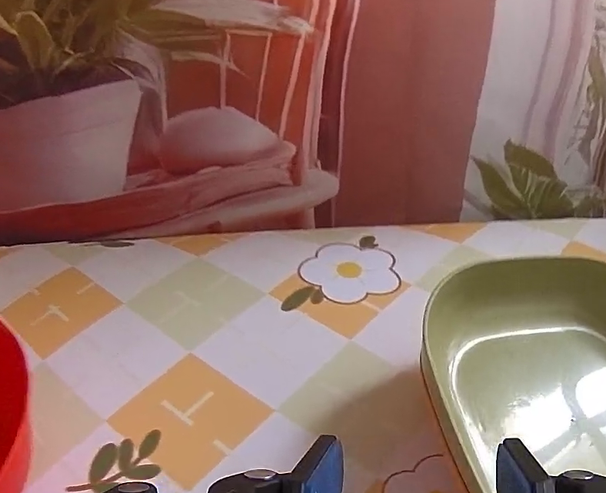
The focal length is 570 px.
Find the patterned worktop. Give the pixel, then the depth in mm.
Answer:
(196, 401), 260 mm

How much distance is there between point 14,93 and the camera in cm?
35.6

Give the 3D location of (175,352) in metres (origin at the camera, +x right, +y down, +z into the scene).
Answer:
(-0.065, 0.052, 0.283)

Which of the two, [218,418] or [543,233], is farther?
[543,233]

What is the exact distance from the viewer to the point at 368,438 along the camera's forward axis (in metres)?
0.242

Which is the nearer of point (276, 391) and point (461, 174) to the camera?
point (276, 391)

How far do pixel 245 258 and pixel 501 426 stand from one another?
0.184 metres

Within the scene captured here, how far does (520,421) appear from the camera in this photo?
0.705 ft

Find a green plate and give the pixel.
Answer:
[581, 386]

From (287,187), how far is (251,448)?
0.856 feet

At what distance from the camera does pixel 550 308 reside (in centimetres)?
25.8

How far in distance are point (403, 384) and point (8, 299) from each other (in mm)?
236

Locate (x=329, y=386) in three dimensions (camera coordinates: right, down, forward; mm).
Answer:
(12, 66, 266)

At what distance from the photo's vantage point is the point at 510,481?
0.364ft

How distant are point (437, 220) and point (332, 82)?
16.9cm

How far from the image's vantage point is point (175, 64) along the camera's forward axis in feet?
1.252

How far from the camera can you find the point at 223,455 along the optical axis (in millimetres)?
237

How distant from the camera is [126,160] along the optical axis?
41.4 centimetres

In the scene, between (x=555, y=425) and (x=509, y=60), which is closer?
(x=555, y=425)
